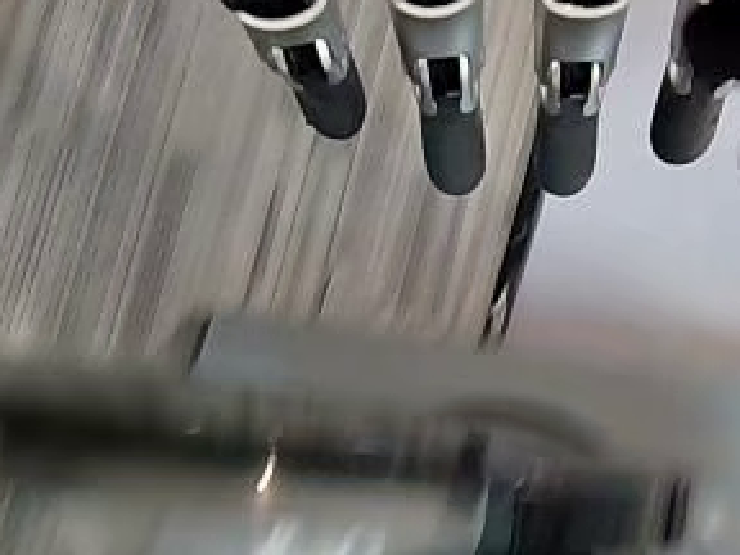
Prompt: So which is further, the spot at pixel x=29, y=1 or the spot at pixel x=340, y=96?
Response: the spot at pixel x=29, y=1

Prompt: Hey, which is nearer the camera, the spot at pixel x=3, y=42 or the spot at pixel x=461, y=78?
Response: the spot at pixel x=461, y=78

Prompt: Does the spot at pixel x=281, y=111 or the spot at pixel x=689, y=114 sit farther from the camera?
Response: the spot at pixel x=281, y=111

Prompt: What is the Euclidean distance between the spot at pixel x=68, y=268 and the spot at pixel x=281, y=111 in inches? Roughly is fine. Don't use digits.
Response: nine inches

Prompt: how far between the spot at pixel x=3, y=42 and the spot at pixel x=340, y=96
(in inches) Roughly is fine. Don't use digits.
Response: twenty-seven inches

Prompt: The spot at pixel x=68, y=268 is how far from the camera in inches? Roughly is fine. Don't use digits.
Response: thirty inches

